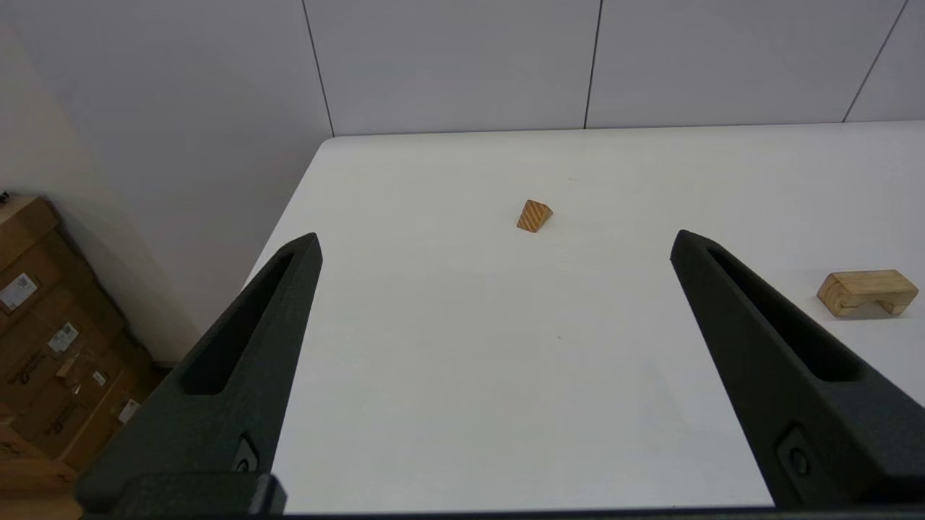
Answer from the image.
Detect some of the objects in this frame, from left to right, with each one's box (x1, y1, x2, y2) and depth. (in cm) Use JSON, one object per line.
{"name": "brown cardboard box", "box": [0, 196, 59, 269], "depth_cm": 86.1}
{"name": "brown cardboard box", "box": [0, 232, 83, 334], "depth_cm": 88.2}
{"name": "brown cardboard box", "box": [0, 285, 124, 416], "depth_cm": 90.6}
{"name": "brown cardboard box", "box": [0, 371, 147, 489], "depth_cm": 97.9}
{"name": "brown cardboard box", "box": [9, 379, 90, 458], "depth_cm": 95.1}
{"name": "small wooden block", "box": [517, 199, 553, 233], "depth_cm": 53.9}
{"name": "small wooden block", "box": [817, 269, 918, 316], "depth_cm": 41.0}

